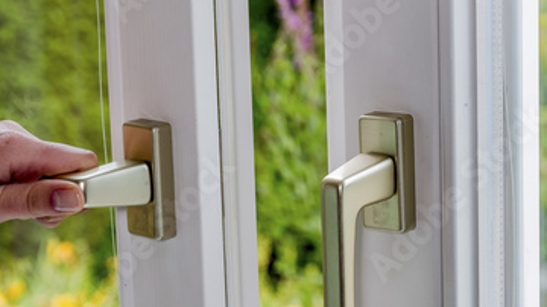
Question: How much distance separates the camera from the handle base plate at column 401, row 152? Round it. Tell me briefly.
Answer: From the lens, the handle base plate at column 401, row 152 is about 77cm away.

Question: How far from the camera would you say the metal hardware at column 339, row 234 is? Round it. Tell me briefly.
Answer: The metal hardware at column 339, row 234 has a depth from the camera of 78cm.

Question: Give me the range from the camera to the spot at column 486, row 259. Round it. Tell me briefly.
Answer: The spot at column 486, row 259 appears at a camera distance of 78cm.

Question: Along the viewing direction, how far away is the spot at column 117, row 184? Round it. Tell me briefly.
Answer: The spot at column 117, row 184 appears at a camera distance of 83cm.

